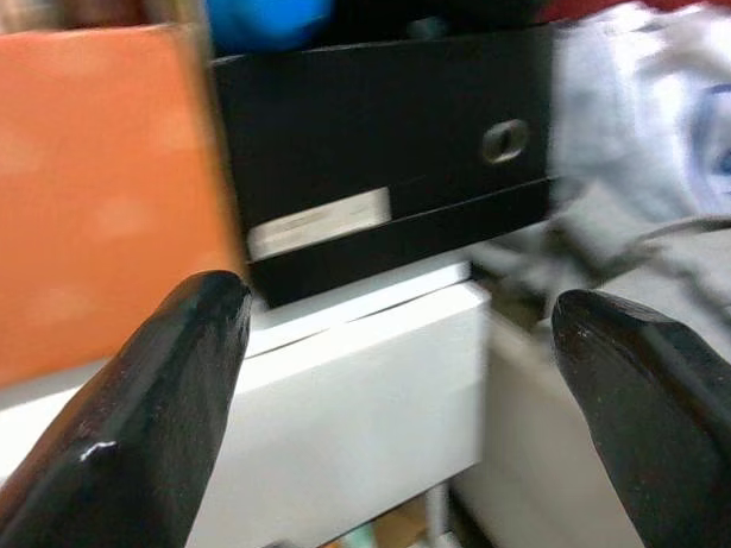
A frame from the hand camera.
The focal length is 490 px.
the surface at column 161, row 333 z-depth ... 70 mm.
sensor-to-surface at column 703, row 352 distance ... 68 mm.
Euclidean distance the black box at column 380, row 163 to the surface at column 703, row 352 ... 200 mm.
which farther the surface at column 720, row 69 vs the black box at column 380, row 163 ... The surface at column 720, row 69.
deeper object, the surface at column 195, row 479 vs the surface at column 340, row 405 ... The surface at column 340, row 405.
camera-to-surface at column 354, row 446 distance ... 317 mm.
